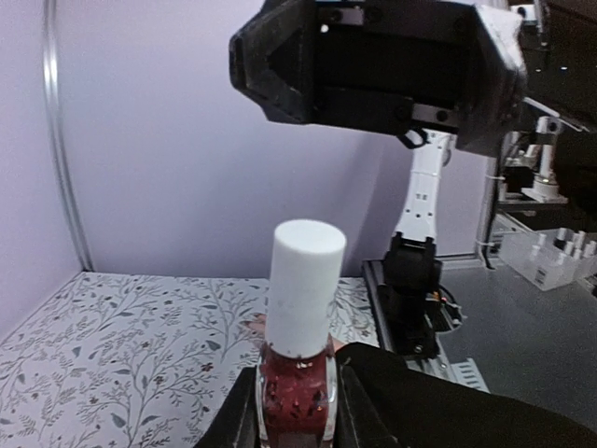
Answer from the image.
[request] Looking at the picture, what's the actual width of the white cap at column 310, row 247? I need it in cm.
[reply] 1.4 cm
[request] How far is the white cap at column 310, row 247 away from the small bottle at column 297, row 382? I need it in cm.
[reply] I'd say 3.4 cm.
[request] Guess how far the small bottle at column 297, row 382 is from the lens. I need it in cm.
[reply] 7.1 cm from the camera.
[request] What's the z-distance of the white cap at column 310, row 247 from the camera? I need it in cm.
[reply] I'd say 6.5 cm.
